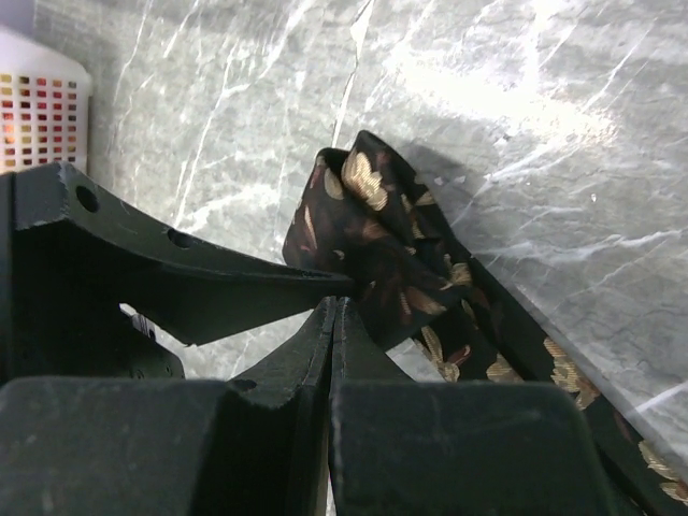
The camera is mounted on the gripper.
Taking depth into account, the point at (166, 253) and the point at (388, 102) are 14 cm apart.
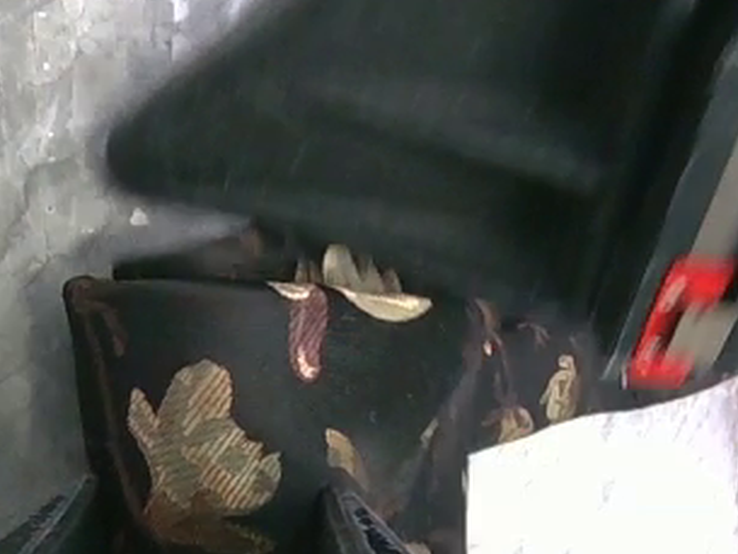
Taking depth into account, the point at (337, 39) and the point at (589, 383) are 18 cm apart.
